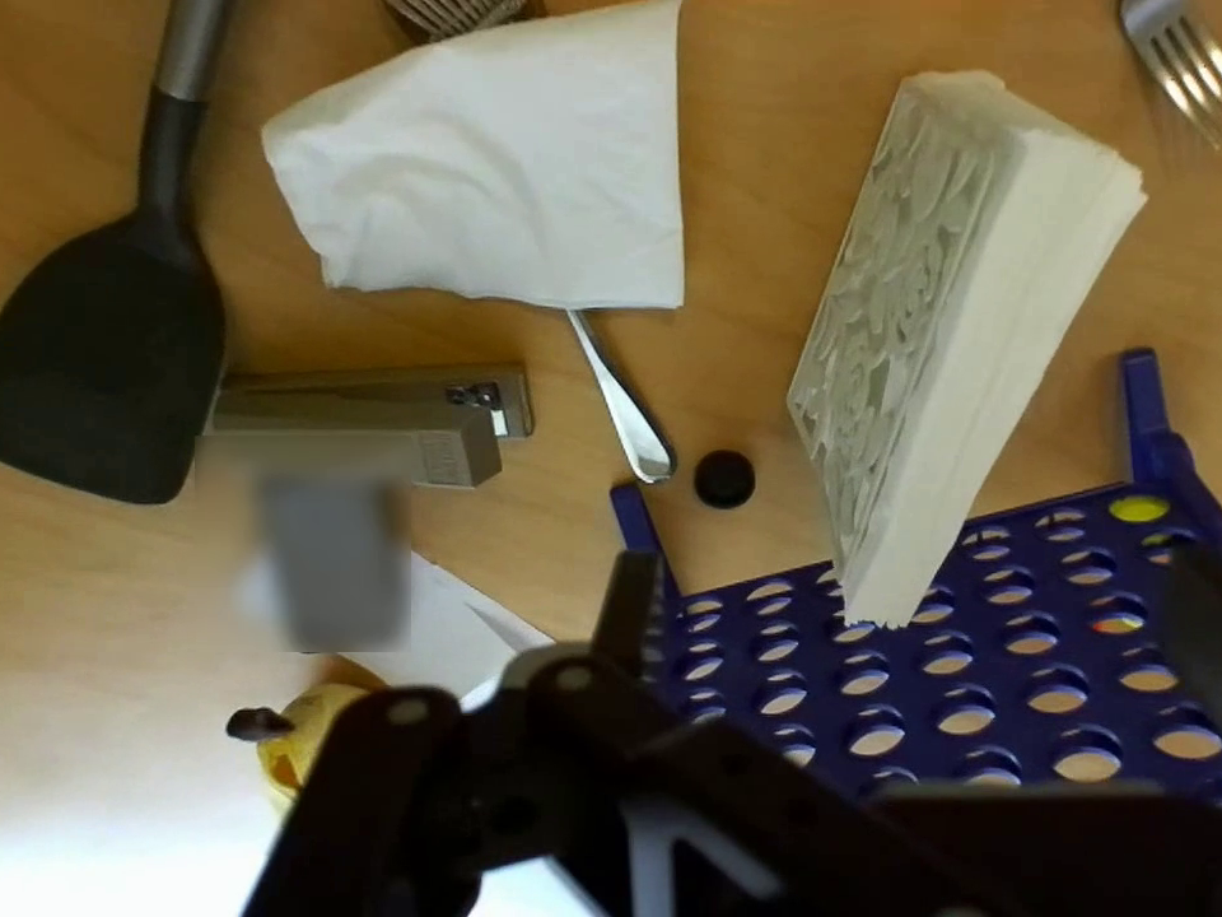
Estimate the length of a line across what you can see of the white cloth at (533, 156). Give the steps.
Physical span ≈ 15.6 cm
Edge pixels: (270, 162), (678, 153)
Span in pixels = √((678 − 270)² + (162 − 153)²) = 408 px
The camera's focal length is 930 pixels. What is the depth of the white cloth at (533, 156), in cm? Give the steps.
Depth = focal length × physical span ÷ span in pixels = 930 × 15.6 ÷ 408 = 35.6 cm
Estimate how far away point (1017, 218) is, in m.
0.26
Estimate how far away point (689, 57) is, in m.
0.38
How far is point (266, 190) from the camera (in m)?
0.40
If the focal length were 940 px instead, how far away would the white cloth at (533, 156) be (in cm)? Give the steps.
Depth = focal length × physical span ÷ span in pixels = 940 × 15.6 ÷ 408 = 35.9 cm
